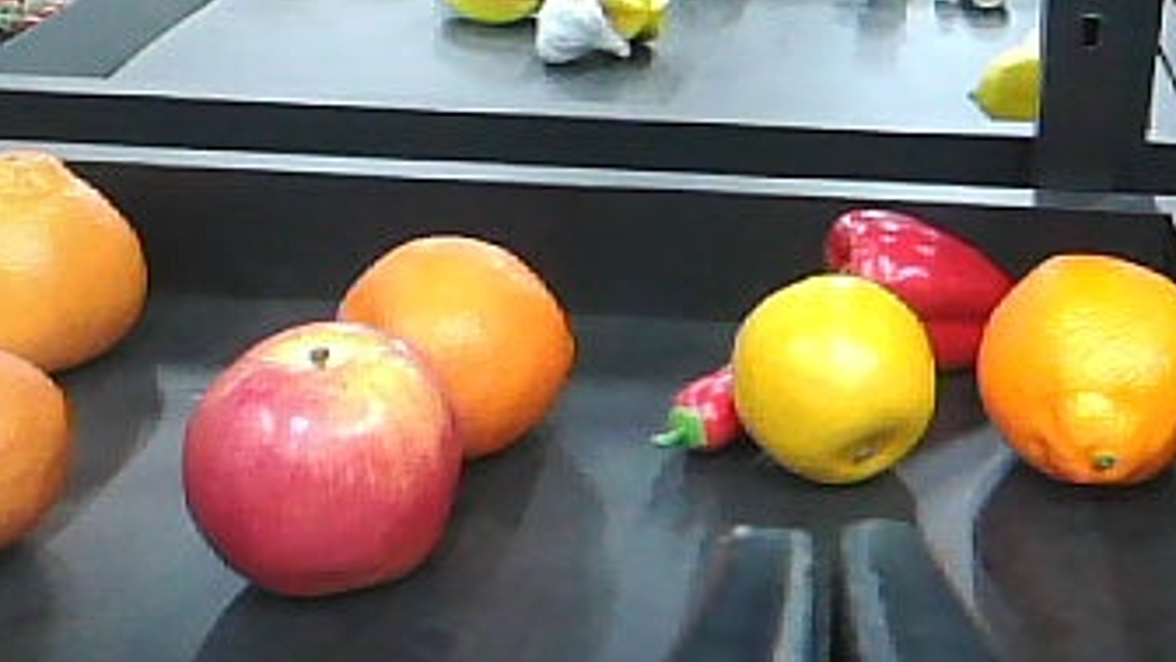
### How wide does the hand have to open to take the lemon? No need to be exact.
The lemon measures 8 centimeters across.

### Need the closer of the lemon and the pinkish-red apple to the camera.
Between the lemon and the pinkish-red apple, the one closer to the camera is the pinkish-red apple.

